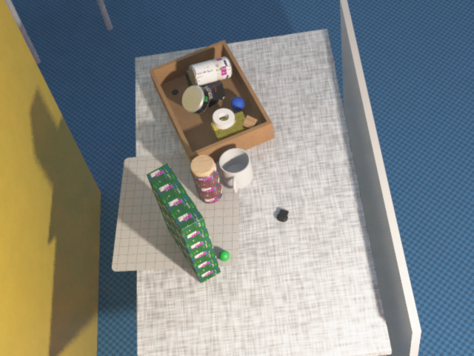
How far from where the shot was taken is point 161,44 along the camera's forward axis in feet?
12.30

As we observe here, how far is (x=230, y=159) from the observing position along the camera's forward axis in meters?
2.33

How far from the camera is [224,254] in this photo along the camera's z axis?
7.108 ft

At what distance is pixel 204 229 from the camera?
1.98 metres

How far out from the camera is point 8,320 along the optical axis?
6.907 ft

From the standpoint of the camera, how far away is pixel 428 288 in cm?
288.7

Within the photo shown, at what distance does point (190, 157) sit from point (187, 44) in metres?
1.52

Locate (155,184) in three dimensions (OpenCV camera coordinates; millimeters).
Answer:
(-204, 16, 2010)

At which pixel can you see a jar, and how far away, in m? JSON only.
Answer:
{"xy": [206, 179], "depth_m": 2.192}

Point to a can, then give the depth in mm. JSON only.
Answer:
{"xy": [195, 99], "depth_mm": 2411}

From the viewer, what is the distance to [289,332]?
2.05 meters

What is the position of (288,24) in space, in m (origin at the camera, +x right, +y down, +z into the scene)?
(0.240, -0.715, 3.716)

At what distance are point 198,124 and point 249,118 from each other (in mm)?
191

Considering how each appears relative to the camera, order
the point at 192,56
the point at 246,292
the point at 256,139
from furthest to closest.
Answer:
the point at 192,56 → the point at 256,139 → the point at 246,292

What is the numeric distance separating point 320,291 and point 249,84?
2.279ft

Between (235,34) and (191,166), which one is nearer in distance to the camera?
(191,166)

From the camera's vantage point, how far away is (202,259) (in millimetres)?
2071

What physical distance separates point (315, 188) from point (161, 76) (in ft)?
2.11
